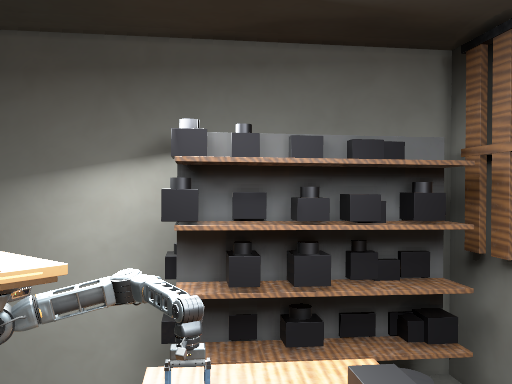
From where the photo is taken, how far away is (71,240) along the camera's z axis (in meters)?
3.475

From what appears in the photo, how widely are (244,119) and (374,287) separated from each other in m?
1.550

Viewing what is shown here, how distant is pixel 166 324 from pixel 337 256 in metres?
1.217

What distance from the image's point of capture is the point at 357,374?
4.567ft

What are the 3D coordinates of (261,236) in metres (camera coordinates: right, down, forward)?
(0.037, 0.297, 3.194)

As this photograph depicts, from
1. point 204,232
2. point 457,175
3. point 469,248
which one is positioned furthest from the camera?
point 457,175

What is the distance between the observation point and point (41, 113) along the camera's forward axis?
3.443m

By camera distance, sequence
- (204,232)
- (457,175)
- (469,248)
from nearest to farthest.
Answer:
(204,232) → (469,248) → (457,175)

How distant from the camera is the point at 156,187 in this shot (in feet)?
11.640

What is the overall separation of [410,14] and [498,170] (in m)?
1.143

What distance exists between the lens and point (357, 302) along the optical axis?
129.17 inches

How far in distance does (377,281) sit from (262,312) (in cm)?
79.7

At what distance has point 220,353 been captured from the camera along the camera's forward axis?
2.941 m

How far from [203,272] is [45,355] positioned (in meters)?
1.380

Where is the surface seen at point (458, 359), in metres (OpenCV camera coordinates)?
(1.569, 1.298, 3.706)

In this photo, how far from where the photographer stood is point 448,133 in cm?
383.3

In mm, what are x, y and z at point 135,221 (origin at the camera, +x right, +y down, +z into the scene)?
(-890, 218, 3531)

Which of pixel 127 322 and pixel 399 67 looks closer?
pixel 127 322

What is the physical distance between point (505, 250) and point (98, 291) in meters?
2.513

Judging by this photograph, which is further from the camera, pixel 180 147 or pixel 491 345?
pixel 491 345

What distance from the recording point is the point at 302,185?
3227 mm

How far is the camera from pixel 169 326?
3.069 metres

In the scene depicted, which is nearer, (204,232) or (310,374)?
(310,374)
